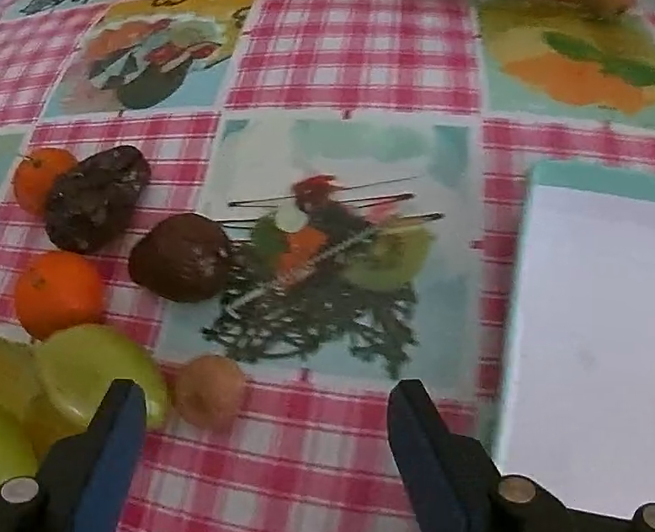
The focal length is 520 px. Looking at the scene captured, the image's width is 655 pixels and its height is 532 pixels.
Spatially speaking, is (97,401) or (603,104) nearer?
(97,401)

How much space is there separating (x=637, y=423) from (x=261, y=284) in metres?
0.155

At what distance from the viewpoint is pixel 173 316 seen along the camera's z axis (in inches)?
7.90

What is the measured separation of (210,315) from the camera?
0.654 ft

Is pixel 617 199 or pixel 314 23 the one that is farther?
pixel 314 23

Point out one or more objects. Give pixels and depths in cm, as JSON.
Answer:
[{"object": "white tray", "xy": [644, 437], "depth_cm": 15.4}]

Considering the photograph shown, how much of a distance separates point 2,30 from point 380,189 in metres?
0.345

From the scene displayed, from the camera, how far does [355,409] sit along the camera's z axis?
0.176 m

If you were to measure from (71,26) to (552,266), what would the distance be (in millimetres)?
341

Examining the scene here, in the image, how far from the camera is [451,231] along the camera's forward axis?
0.666ft

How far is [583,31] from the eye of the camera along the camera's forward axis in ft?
0.805

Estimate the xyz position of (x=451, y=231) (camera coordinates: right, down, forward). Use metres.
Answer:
(0.050, -0.013, 0.203)

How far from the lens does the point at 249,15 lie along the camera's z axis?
0.919 ft

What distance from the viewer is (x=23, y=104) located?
0.902 ft

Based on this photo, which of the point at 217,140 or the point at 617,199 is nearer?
the point at 617,199

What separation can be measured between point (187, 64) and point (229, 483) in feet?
0.714

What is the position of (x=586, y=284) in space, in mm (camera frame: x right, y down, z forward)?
(101, 7, 182)

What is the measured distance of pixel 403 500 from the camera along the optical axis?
0.160m
